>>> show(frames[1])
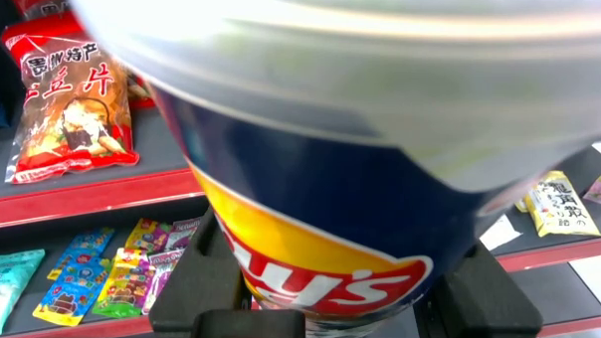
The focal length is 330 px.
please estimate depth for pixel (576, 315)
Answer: 100.3 centimetres
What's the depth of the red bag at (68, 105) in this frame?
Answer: 45.0 centimetres
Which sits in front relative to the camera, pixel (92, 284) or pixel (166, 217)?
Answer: pixel (92, 284)
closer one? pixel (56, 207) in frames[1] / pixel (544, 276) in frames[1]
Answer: pixel (56, 207) in frames[1]
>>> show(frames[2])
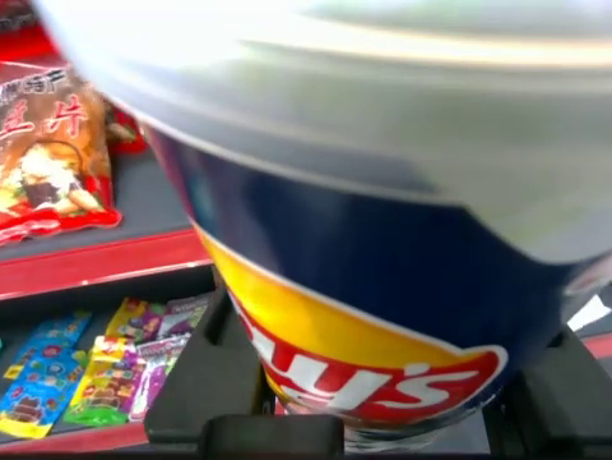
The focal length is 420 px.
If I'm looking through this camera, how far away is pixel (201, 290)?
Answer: 92.4 centimetres
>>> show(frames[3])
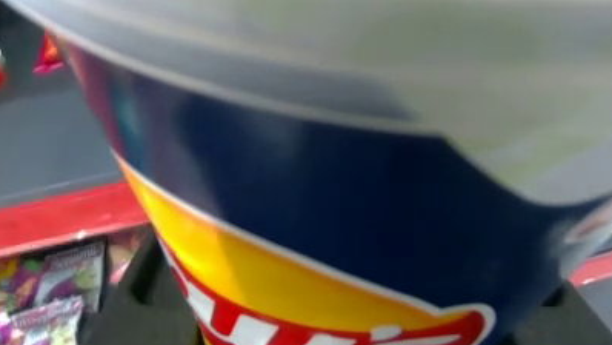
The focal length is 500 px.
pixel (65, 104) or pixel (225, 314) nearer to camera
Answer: pixel (225, 314)
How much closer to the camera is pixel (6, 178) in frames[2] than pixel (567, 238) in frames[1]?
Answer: 27.0 centimetres
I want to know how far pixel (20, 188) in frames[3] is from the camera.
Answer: 40.7 centimetres
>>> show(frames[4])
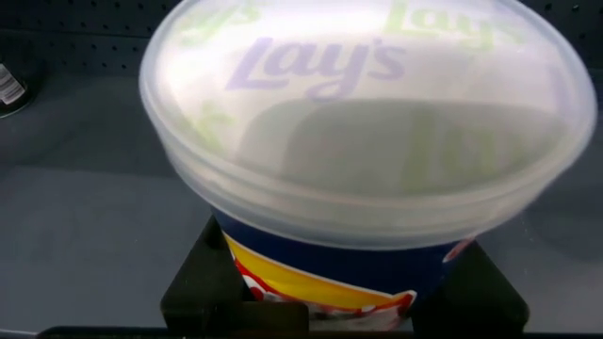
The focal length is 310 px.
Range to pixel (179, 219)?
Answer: 26.8 centimetres
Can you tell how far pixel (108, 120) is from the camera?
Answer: 34.9 centimetres
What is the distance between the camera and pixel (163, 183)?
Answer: 29.4 centimetres
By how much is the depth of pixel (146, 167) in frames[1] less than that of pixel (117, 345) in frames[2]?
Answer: 38.2 centimetres
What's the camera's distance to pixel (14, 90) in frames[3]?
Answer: 50.5 centimetres
